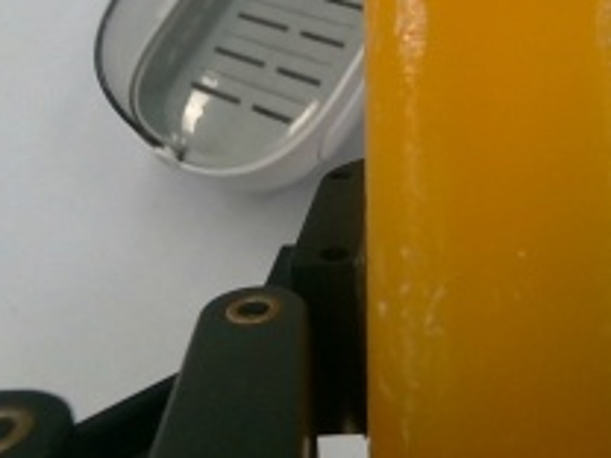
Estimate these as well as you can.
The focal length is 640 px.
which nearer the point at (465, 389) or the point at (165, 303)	The point at (465, 389)
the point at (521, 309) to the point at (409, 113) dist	0.026 m
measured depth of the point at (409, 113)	0.075 m
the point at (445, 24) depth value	0.076 m
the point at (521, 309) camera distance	0.068 m
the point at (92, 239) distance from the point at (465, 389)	0.228 m
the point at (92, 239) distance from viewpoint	0.273 m
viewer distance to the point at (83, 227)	0.275 m
